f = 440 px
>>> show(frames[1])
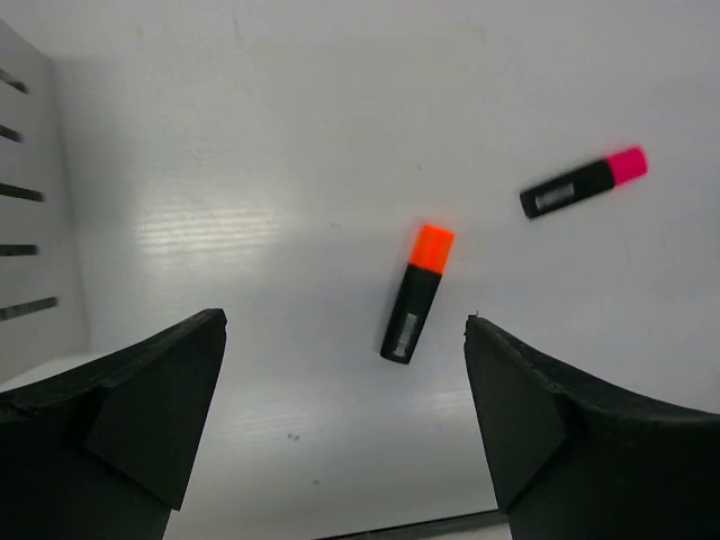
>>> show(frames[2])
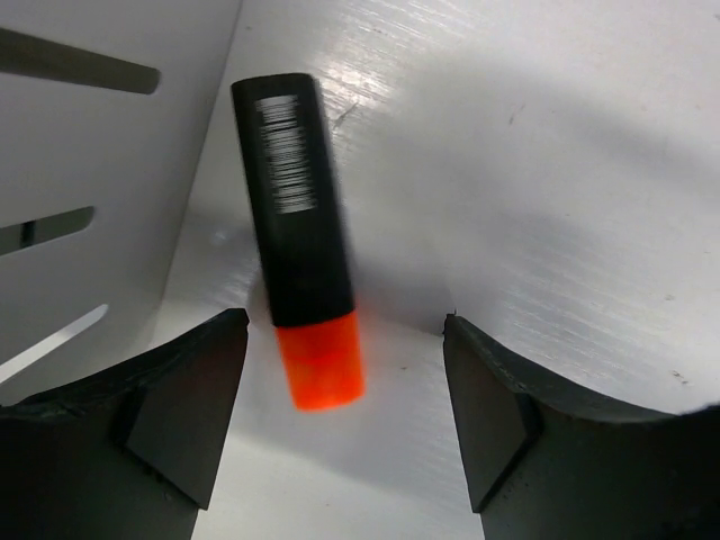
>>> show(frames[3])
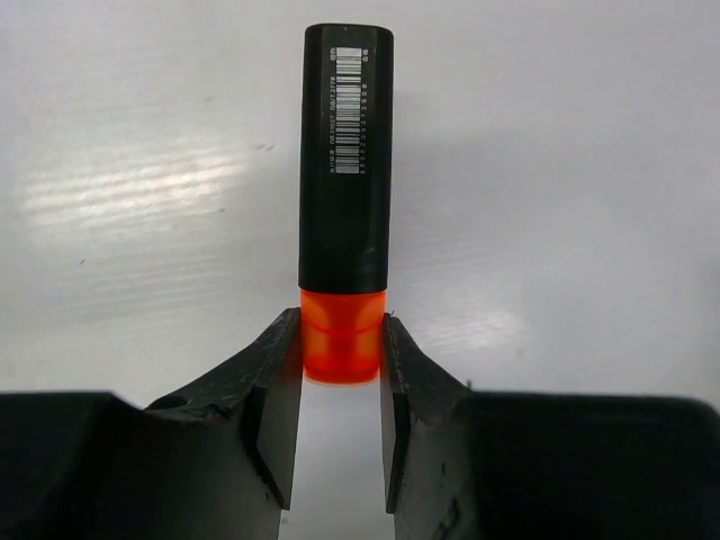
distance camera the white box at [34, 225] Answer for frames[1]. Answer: 0.247 meters
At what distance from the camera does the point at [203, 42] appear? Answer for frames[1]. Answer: 0.302 meters
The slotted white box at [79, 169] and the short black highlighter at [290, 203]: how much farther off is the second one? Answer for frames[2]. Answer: 0.042 meters
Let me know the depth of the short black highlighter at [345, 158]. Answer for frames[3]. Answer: 0.123 meters
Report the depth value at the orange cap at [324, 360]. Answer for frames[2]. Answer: 0.143 meters
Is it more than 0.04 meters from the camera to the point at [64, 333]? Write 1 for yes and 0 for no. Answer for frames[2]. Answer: 1
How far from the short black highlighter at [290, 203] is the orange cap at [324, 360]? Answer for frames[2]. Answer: 0.051 meters
